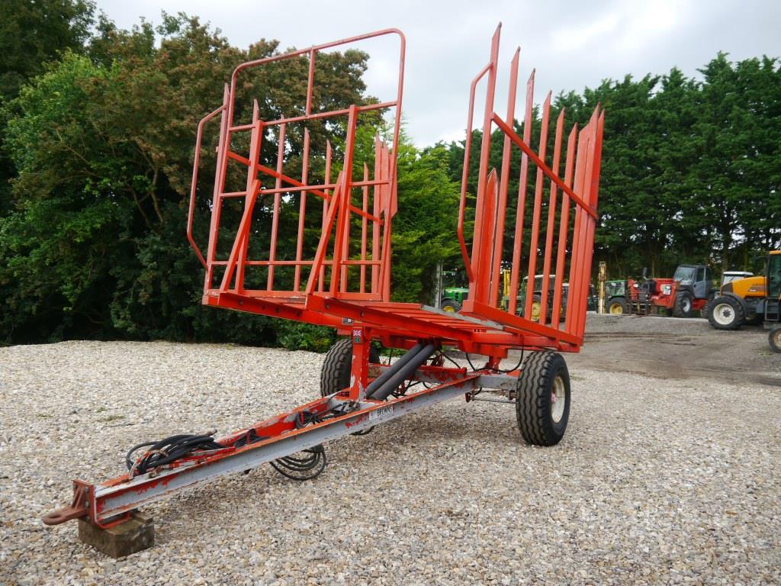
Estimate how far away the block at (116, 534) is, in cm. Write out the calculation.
Endpoints: (78, 537), (154, 527)
Physical span ≈ 39.2 cm
Span in pixels = √((154 - 78)² + (537 - 527)²) = 77 px
Focal length ≈ 630 px
Depth = focal length × physical span / span in pixels = 630 × 39.2 / 77 = 320.7 cm
